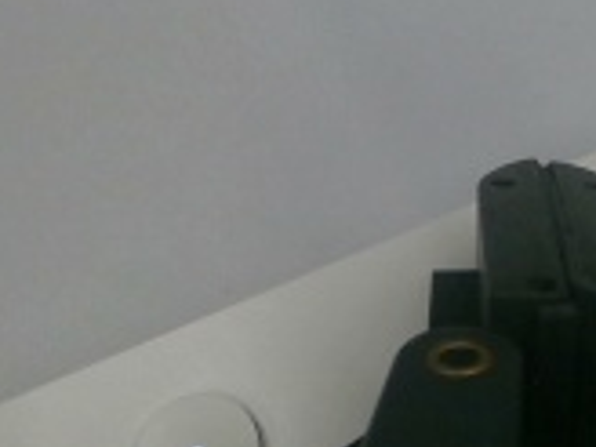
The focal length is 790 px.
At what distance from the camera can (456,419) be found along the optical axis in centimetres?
6.2

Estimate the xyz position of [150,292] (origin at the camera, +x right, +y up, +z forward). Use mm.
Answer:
(-24, -12, 145)

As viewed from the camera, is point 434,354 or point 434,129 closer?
point 434,354

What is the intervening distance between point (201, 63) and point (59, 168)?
0.116 ft

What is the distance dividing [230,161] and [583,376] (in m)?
0.097

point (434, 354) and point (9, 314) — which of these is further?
point (9, 314)

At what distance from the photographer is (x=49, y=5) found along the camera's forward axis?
179 millimetres

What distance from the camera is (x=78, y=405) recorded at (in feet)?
0.352

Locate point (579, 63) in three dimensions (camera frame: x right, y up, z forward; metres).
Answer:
(0.063, 0.036, 0.168)

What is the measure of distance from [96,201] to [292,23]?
0.057 m

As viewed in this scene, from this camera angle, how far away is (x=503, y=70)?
167mm

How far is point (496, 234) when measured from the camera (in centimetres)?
8.4

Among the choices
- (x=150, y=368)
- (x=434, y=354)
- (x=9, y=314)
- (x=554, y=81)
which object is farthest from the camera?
(x=554, y=81)

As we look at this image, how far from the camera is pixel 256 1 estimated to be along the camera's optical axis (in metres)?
0.178

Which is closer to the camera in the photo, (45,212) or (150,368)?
(150,368)

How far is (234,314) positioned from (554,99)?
9.0 cm

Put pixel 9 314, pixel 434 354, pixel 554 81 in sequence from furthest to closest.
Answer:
pixel 554 81
pixel 9 314
pixel 434 354

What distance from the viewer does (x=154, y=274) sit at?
5.76 inches

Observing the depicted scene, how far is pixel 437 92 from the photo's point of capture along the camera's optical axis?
0.165 m

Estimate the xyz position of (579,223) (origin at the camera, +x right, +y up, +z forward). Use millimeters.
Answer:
(31, 0, 83)

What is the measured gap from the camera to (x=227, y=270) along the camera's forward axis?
146mm

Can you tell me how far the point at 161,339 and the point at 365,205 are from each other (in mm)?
54
